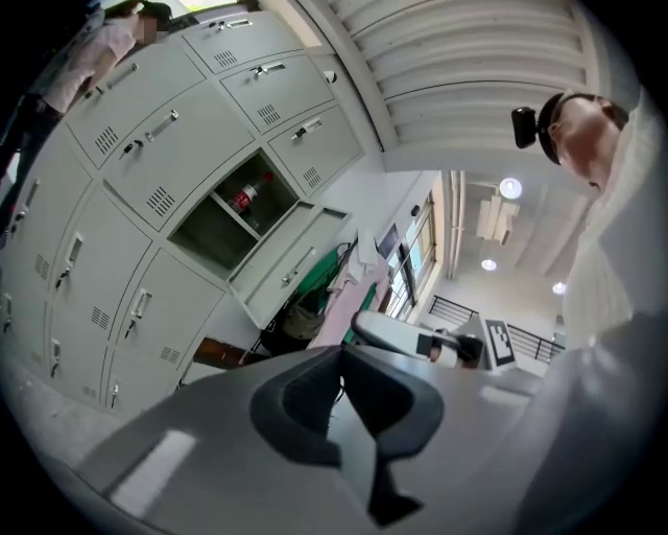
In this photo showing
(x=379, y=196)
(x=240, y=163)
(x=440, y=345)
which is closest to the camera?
(x=440, y=345)

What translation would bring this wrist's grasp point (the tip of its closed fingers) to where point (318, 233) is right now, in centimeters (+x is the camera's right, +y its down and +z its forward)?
(-6.1, -15.9, 36.8)

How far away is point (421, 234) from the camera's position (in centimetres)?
371.5

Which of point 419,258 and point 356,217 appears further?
point 419,258

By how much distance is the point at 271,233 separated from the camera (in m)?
0.555

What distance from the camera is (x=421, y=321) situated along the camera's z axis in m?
5.243

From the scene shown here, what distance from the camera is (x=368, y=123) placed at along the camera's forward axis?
119.4cm

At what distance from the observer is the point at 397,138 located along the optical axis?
132.3cm

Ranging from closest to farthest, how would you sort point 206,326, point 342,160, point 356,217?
point 206,326, point 342,160, point 356,217

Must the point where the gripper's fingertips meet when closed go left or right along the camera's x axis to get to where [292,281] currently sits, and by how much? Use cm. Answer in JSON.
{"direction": "left", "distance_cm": 12.1}

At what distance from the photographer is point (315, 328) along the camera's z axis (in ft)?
2.903

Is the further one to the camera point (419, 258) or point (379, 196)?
point (419, 258)

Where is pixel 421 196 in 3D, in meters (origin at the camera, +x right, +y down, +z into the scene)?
(1.456, -1.212, 2.373)

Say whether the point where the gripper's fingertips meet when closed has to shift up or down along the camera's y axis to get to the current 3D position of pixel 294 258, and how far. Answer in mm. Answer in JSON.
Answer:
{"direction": "up", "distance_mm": 80}

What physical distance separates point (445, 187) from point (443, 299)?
13.444 feet

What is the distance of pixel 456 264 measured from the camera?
16.545 ft

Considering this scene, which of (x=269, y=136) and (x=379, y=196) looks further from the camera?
(x=379, y=196)

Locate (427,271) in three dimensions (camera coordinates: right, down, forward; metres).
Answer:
(3.233, 0.120, 5.120)

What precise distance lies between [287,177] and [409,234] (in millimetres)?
3137

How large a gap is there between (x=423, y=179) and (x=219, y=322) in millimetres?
3254

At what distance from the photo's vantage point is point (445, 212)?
12.265 ft

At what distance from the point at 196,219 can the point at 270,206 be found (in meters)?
0.418

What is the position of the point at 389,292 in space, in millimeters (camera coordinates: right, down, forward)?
(530, 239, 1496)

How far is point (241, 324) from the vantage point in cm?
94.2

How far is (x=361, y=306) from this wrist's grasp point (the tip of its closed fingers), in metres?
1.065

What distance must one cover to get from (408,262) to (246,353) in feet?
10.836

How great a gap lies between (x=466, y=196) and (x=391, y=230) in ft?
10.909
